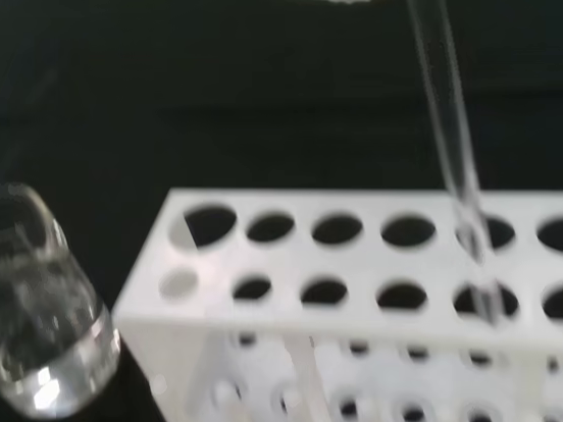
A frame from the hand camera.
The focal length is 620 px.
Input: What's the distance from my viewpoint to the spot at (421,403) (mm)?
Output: 281
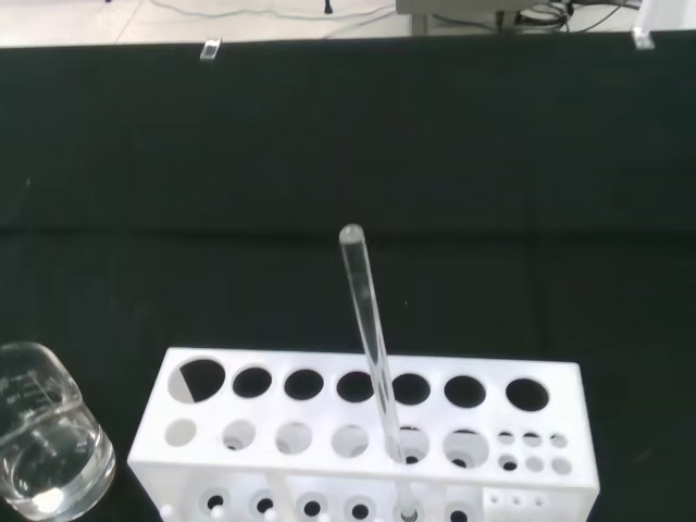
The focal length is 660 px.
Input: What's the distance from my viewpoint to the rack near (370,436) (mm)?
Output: 331
